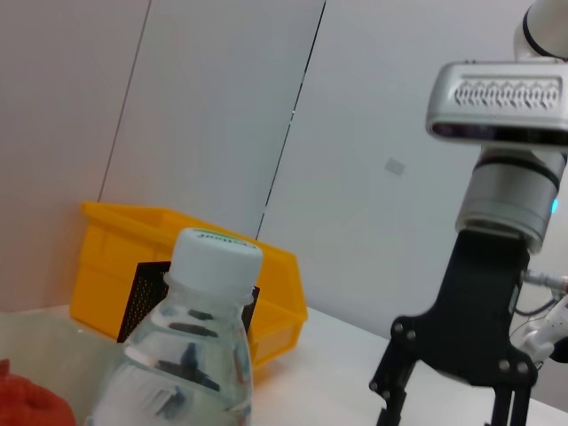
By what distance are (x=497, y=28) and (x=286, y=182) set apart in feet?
1.339

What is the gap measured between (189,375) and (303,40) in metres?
0.799

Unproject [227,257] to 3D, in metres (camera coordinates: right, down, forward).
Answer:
(-0.017, 0.014, 0.181)

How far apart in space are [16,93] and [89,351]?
0.746 ft

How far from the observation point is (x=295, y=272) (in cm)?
59.8

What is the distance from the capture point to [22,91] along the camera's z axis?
0.462 m

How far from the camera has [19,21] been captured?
0.440 meters

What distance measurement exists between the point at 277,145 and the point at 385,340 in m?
0.369

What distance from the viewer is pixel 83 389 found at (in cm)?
37.1

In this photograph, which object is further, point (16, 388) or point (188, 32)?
point (188, 32)

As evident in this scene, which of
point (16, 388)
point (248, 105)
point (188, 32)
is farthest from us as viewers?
point (248, 105)

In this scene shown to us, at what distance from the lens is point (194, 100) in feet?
2.236

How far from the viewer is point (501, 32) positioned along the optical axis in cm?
82.6

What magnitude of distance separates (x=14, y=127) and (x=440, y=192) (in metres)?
0.624

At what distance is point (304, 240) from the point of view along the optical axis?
0.939m

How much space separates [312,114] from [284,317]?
1.466ft

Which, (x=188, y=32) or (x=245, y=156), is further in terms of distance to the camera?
(x=245, y=156)

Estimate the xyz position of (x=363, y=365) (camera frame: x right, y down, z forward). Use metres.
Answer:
(0.109, 0.192, 0.696)

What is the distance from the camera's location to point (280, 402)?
51.0cm

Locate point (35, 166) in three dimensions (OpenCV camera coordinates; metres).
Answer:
(-0.221, -0.045, 0.496)

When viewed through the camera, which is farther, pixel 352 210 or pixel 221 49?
pixel 352 210

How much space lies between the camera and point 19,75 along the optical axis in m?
0.456

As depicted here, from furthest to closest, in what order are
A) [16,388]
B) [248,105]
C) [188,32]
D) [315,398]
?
[248,105] > [188,32] > [315,398] > [16,388]
